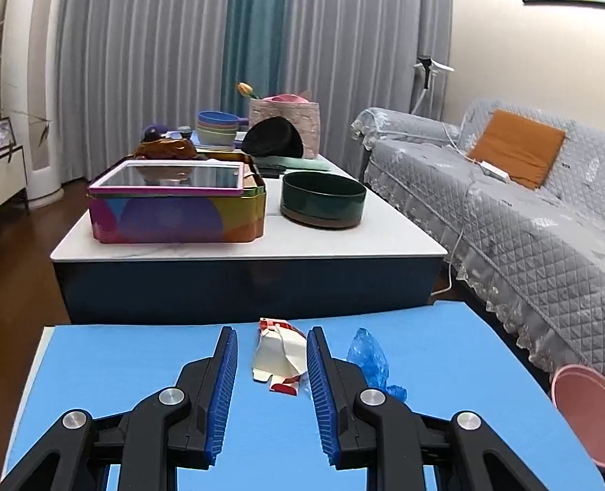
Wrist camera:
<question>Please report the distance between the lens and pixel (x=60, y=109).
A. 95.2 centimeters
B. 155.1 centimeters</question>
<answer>B</answer>
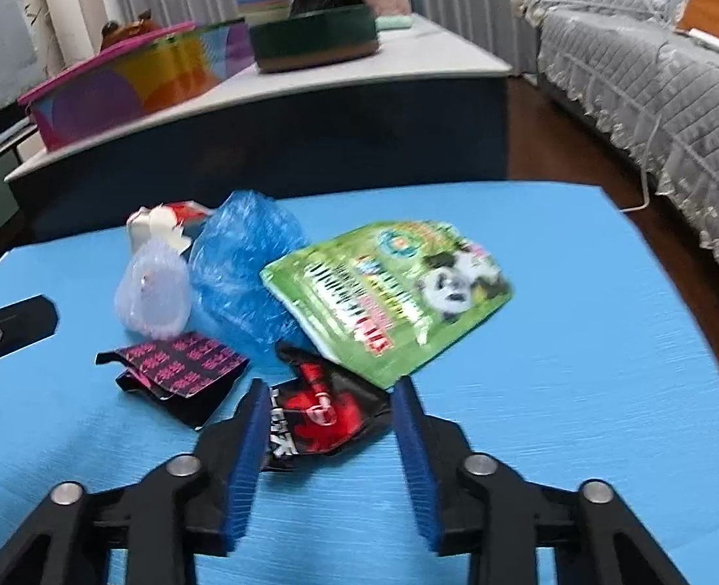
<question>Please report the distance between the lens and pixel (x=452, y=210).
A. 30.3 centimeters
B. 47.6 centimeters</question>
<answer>A</answer>
